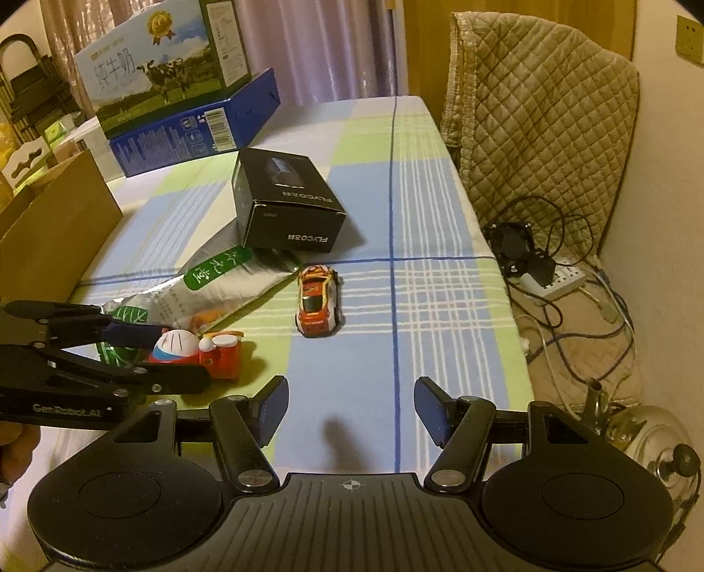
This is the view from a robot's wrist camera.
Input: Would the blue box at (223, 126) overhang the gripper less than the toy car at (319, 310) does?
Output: no
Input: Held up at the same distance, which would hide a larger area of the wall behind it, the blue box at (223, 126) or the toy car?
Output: the blue box
